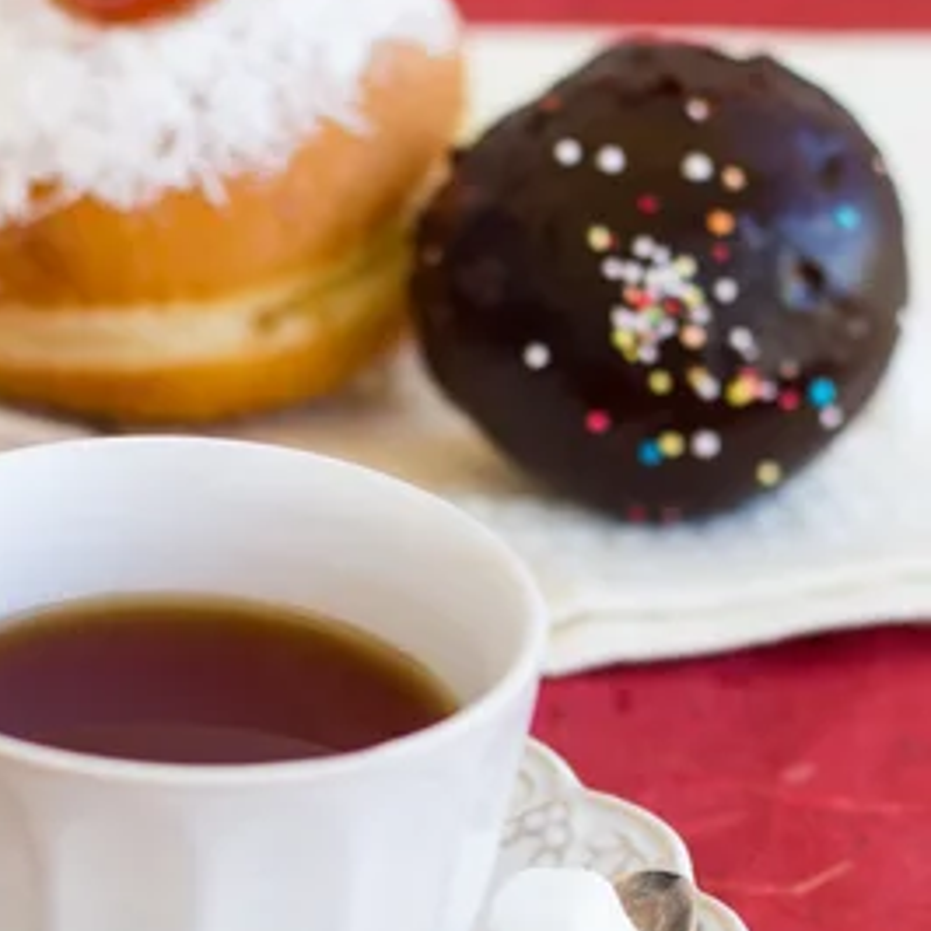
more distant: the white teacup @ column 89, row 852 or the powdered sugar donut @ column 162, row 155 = powdered sugar donut
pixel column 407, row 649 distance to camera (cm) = 44.5
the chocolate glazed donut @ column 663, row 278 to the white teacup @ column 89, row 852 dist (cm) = 20.8
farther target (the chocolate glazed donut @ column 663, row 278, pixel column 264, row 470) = chocolate glazed donut @ column 663, row 278
